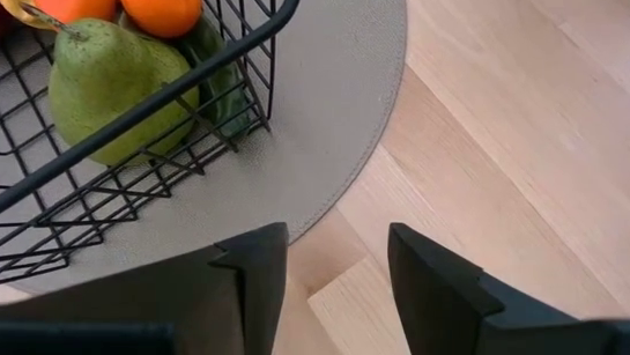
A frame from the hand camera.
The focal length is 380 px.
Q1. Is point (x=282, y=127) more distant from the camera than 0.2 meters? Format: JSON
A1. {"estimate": true}

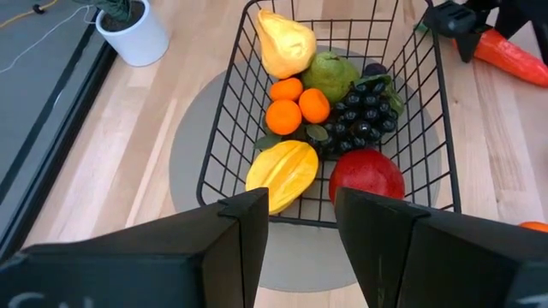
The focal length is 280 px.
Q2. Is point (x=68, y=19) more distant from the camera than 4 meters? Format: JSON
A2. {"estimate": false}

